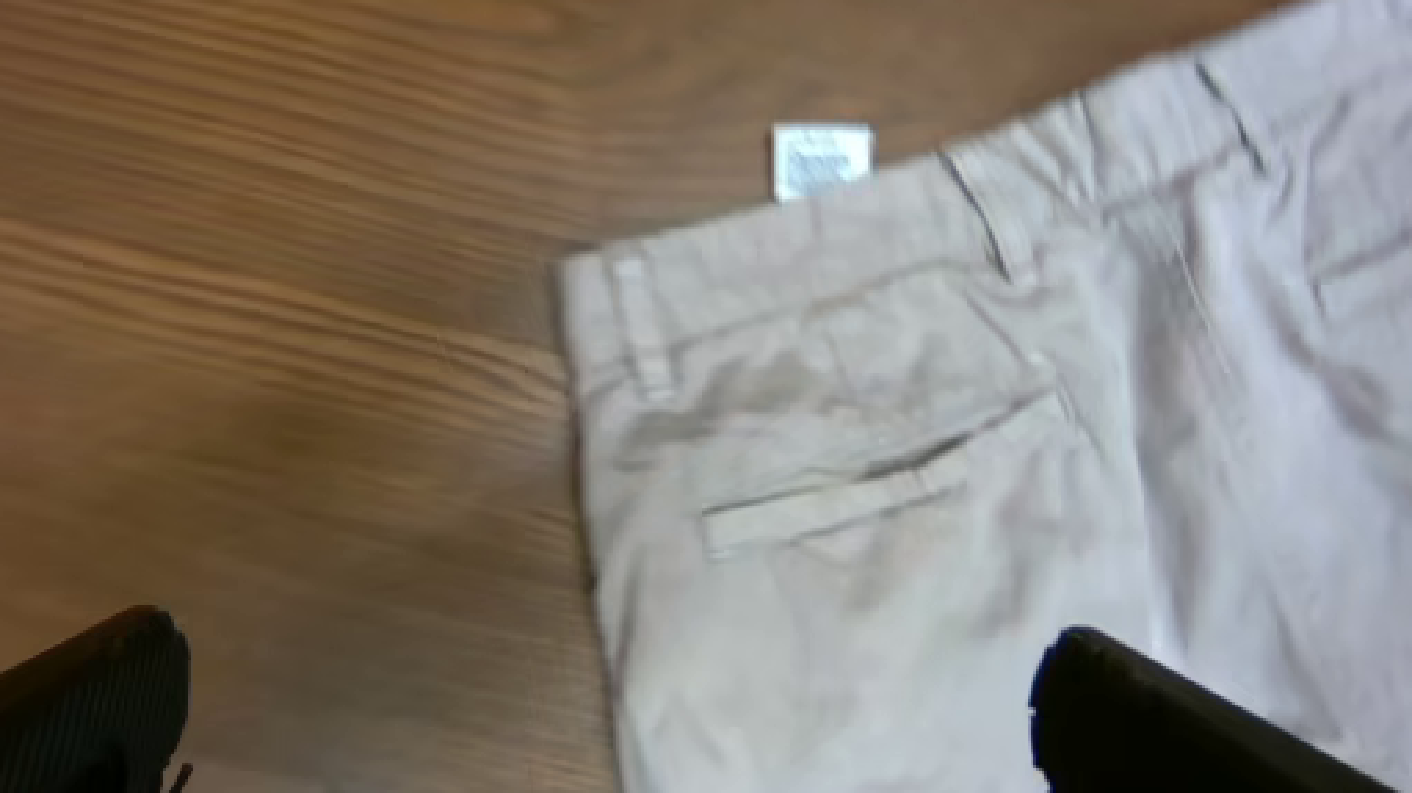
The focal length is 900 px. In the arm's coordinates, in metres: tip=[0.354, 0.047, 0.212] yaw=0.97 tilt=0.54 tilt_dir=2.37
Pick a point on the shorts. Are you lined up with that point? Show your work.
Shorts: at (1034, 390)
Going straight down, the gripper lands at: (549, 483)
Error right in the image ≈ 0.182 m
Error up in the image ≈ 0.035 m
Image right, in the arm's axes = (cos(yaw), sin(yaw)) = (cos(0.97), sin(0.97)) = (0.565, 0.825)
Image up, in the arm's axes = (-sin(yaw), cos(yaw)) = (-0.825, 0.565)
Move = error right * image right + error up * image up = 0.182 * (0.565, 0.825) + 0.035 * (-0.825, 0.565) = (0.074, 0.170) m
Goal = tip + move = (0.354, 0.047) + (0.074, 0.170) = (0.428, 0.217) m
Distance to move = sqrt(0.074^2 + 0.170^2) = 0.185 m
Lined up (within 0.02 m)? 0.185 >= 0.02, so no
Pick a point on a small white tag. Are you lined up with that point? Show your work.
Small white tag: at (819, 150)
Going straight down, the gripper lands at: (549, 483)
Error right in the image ≈ 0.099 m
Error up in the image ≈ 0.124 m
Image right, in the arm's axes = (cos(yaw), sin(yaw)) = (cos(0.97), sin(0.97)) = (0.565, 0.825)
Image up, in the arm's axes = (-sin(yaw), cos(yaw)) = (-0.825, 0.565)
Move = error right * image right + error up * image up = 0.099 * (0.565, 0.825) + 0.124 * (-0.825, 0.565) = (-0.046, 0.152) m
Goal = tip + move = (0.354, 0.047) + (-0.046, 0.152) = (0.308, 0.199) m
Distance to move = sqrt((-0.046)^2 + 0.152^2) = 0.159 m
Lined up (within 0.02 m)? 0.159 >= 0.02, so no
